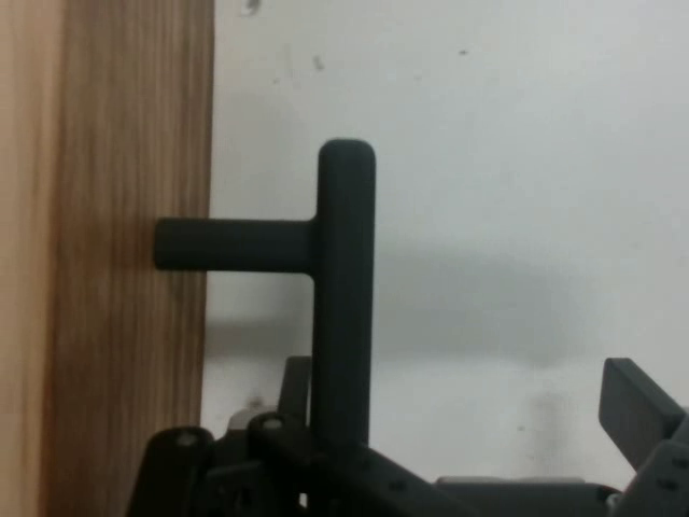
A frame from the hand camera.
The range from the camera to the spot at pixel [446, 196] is 9.2 inches.
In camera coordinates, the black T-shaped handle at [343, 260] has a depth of 5.2 inches.
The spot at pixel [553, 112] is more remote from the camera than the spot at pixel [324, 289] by 4.0 inches.
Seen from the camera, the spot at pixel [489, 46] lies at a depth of 9.3 inches.
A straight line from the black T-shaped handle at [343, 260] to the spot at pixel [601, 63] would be 6.1 inches long.
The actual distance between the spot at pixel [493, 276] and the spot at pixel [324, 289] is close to 4.5 inches.
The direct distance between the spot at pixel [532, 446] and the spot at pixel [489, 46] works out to 5.6 inches.
